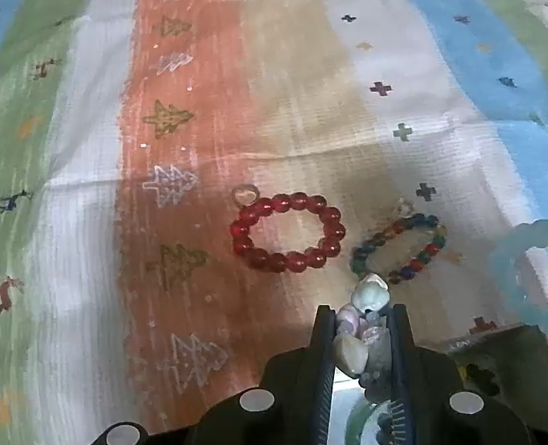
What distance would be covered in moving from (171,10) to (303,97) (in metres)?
0.20

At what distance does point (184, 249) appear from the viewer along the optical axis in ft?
0.95

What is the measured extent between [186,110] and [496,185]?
0.26 m

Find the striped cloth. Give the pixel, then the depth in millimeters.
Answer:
(85, 173), 319 millimeters

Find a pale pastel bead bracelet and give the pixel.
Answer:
[368,298]

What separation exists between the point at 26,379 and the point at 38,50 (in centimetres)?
34.4

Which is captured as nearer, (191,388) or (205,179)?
(191,388)

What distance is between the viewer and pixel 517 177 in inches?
12.41

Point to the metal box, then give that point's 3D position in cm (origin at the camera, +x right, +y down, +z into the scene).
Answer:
[537, 364], at (13.7, 7.8, 19.3)

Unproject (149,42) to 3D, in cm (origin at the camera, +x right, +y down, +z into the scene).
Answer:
(-13.1, -17.6, 39.9)

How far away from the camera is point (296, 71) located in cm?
37.9

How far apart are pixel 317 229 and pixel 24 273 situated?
0.713 feet

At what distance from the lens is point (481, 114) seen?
1.147ft

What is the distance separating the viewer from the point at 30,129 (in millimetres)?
347

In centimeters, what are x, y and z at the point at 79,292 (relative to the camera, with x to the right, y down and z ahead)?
(-13.3, 4.6, 27.1)

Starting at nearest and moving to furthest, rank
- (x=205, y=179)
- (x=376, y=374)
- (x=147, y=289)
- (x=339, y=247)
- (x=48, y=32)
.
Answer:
(x=376, y=374), (x=147, y=289), (x=339, y=247), (x=205, y=179), (x=48, y=32)

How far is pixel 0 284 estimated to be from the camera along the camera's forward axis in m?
0.27

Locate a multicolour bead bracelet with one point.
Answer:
[402,247]

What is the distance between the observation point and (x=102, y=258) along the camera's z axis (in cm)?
28.3

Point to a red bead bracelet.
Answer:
(289,233)

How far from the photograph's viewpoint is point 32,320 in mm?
261

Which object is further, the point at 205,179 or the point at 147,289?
the point at 205,179
